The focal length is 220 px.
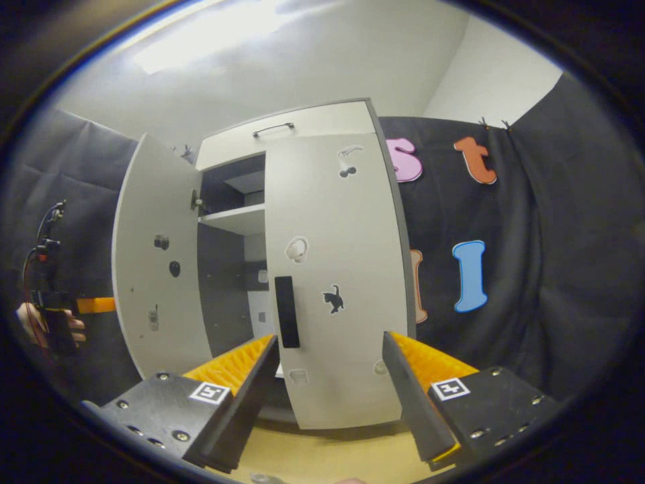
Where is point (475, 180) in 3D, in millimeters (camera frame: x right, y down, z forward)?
(644, -302, 709)

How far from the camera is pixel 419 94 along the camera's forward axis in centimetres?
150.1

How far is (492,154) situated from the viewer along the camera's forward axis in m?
0.697

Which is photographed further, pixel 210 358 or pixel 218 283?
pixel 218 283

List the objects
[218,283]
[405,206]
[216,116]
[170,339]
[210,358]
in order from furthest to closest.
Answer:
1. [216,116]
2. [405,206]
3. [218,283]
4. [210,358]
5. [170,339]

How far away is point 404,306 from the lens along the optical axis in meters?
0.370

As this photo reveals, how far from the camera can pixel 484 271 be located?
2.220 feet

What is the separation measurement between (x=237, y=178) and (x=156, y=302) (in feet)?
1.579

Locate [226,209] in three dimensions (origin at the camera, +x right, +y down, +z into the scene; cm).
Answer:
(-31.9, -12.4, 66.0)

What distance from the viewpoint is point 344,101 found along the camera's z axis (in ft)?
1.628

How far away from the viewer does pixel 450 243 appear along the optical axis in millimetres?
715

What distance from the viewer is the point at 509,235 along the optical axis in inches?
25.90

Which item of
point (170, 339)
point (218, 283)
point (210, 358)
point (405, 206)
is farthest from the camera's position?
point (405, 206)

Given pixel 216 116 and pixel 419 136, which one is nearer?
pixel 419 136

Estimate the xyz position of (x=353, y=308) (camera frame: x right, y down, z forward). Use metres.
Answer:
(0.057, 0.138, 0.375)

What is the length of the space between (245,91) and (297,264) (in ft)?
6.502

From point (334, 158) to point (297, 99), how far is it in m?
1.800

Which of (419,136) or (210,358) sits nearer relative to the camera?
(210,358)

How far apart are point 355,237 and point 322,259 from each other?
0.252ft

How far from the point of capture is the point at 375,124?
0.451 metres

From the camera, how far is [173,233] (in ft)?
1.354

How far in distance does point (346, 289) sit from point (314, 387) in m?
0.251

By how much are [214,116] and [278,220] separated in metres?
2.038
